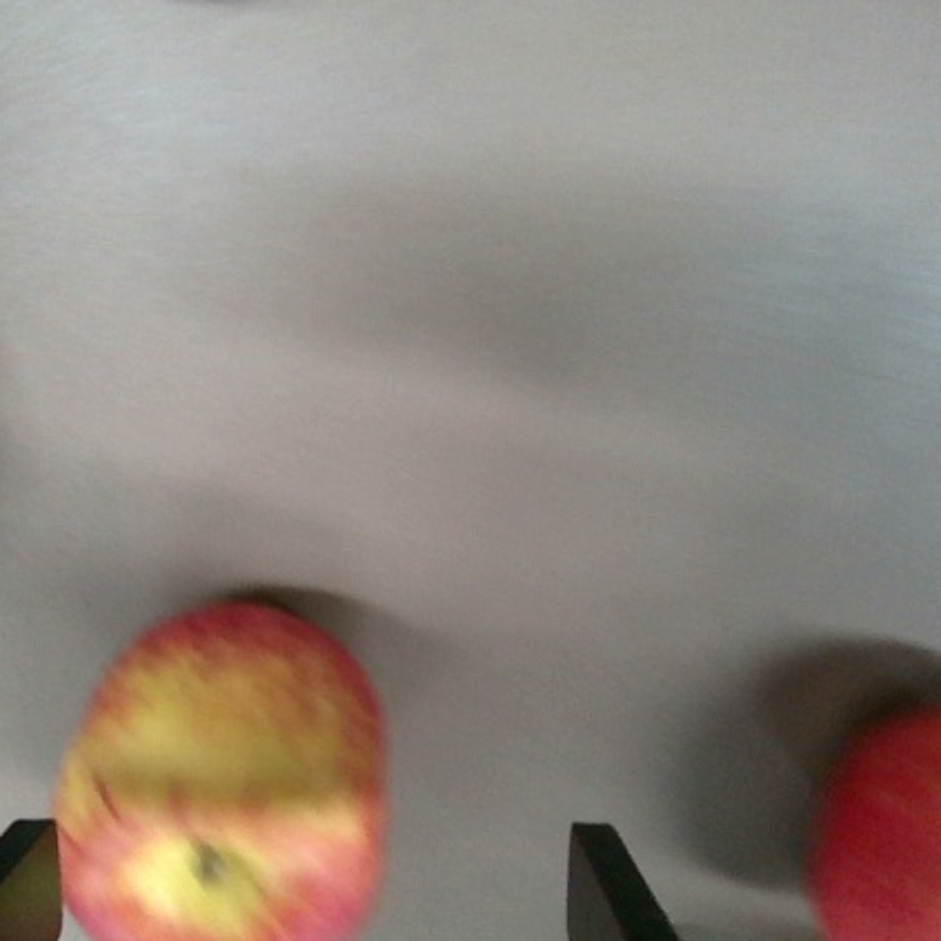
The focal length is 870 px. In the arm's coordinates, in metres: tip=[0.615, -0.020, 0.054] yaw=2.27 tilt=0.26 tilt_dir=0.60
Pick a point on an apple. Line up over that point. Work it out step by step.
Apple: at (223, 826)
Going straight down, the gripper lands at: (313, 869)
Offset right in the picture ≈ -0.015 m
Offset up in the picture ≈ 0.013 m
Picture right, in the arm's axes = (cos(yaw), sin(yaw)) = (cos(2.27), sin(2.27)) = (-0.644, 0.765)
Picture up, in the arm's axes = (-sin(yaw), cos(yaw)) = (-0.765, -0.644)
Move = offset right · picture right + offset up · picture up = -0.015 · (-0.644, 0.765) + 0.013 · (-0.765, -0.644) = (0.000, -0.020) m
Target = tip + move = (0.615, -0.020) + (0.000, -0.020) = (0.615, -0.040) m
Distance to move = √(0.000² + (-0.020)²) = 0.02000 m
Lined up to begin with (within 0.02 m)? 0.02000 ≥ 0.02, so no
